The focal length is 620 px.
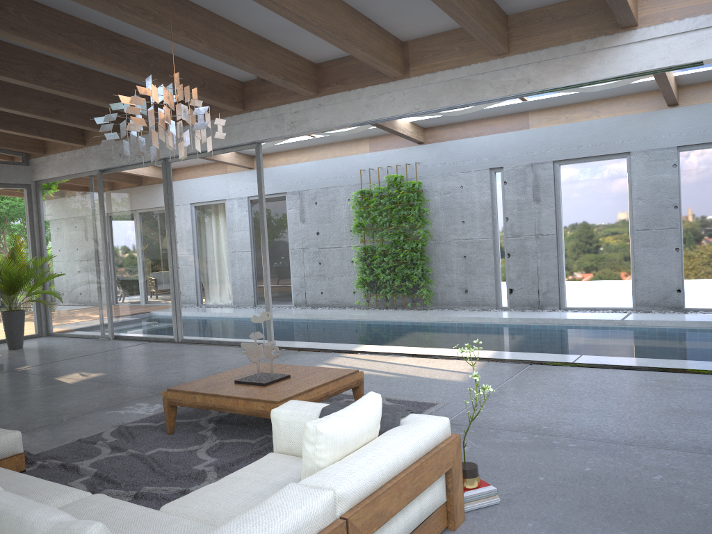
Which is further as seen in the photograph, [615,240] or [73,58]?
[615,240]

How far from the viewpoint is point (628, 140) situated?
31.3 ft

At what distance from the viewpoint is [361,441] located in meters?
2.55

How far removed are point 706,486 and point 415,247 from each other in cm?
857

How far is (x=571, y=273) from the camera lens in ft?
33.5

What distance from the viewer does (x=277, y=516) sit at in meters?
1.90

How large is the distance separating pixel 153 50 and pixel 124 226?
370cm

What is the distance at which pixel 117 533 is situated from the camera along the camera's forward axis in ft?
7.61

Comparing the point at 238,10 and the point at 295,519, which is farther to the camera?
the point at 238,10

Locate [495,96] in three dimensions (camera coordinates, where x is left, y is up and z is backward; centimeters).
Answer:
(-142, 174, -628)

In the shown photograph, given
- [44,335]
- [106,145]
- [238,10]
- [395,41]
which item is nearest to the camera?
[106,145]

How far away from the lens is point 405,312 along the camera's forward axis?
1121 cm

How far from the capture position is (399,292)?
38.3 ft

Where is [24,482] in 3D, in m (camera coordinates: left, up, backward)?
(1.56, -1.01, -2.90)

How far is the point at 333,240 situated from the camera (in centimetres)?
1264

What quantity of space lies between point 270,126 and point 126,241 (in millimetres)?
3458

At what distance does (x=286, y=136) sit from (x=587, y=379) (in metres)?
4.60

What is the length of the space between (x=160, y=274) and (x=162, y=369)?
101 inches

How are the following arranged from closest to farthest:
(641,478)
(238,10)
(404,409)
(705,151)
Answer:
(404,409) < (641,478) < (238,10) < (705,151)

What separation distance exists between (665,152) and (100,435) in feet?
28.2

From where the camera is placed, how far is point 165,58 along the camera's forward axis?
6.96 m

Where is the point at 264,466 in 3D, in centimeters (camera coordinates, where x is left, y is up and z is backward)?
(44, -95, -294)

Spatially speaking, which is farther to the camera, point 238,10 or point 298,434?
point 238,10
